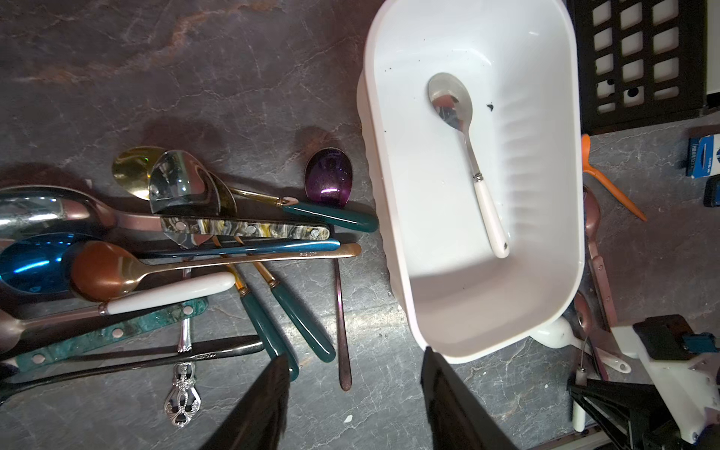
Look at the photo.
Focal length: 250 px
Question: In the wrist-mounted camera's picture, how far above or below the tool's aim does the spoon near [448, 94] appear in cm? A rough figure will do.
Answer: up 8

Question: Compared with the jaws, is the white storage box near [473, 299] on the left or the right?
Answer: right

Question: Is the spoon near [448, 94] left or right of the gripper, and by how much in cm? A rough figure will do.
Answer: right 8

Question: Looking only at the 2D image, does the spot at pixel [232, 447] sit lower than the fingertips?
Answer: yes

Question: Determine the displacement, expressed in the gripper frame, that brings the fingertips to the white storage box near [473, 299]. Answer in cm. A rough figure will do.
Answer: right 12 / down 9 / forward 13

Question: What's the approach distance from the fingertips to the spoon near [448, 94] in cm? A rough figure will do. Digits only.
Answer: 19

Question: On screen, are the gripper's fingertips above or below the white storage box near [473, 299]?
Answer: below

